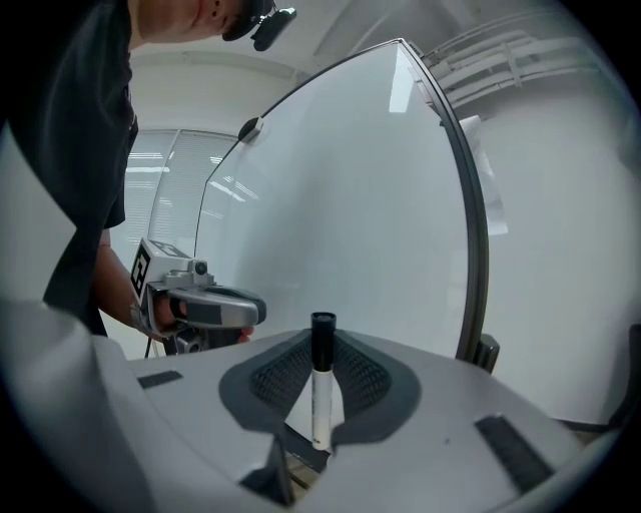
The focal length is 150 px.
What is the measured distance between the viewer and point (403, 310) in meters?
0.154

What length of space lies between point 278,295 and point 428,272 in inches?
9.93

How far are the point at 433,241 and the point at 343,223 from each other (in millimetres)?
118

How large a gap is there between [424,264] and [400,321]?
2.77 inches

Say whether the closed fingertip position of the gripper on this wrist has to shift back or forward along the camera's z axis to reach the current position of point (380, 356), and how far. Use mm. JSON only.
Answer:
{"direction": "back", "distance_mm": 44}

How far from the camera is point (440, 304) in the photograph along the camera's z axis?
0.129 metres

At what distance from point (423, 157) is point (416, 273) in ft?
0.457

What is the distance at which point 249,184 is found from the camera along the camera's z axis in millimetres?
399

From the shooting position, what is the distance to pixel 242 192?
1.391 feet

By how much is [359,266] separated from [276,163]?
0.311 m

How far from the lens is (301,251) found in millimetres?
256

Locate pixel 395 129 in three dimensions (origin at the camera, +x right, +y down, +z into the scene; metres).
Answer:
(0.104, -0.177, 0.164)

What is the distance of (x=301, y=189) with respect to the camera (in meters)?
0.266

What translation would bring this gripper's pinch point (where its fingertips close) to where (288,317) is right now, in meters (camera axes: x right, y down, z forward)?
(-0.053, 0.062, 0.160)

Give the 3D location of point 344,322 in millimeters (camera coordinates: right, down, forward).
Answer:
(31, 93, 199)

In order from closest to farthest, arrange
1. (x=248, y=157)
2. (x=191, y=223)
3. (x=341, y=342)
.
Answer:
(x=341, y=342), (x=248, y=157), (x=191, y=223)

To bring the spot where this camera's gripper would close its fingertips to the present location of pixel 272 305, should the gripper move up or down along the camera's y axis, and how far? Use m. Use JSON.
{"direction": "down", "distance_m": 0.050}

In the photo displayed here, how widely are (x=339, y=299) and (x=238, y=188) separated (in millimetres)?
482

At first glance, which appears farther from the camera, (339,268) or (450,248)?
(339,268)

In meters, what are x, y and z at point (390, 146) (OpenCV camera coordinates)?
(0.094, -0.149, 0.170)

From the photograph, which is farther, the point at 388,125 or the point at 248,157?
the point at 248,157

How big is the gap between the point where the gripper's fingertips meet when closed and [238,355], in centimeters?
5.8

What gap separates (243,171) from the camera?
441 millimetres

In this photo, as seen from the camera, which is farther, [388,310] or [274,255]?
[274,255]

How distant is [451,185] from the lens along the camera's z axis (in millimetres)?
125

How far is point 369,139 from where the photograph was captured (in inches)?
7.46

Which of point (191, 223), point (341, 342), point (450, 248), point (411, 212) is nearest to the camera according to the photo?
point (341, 342)
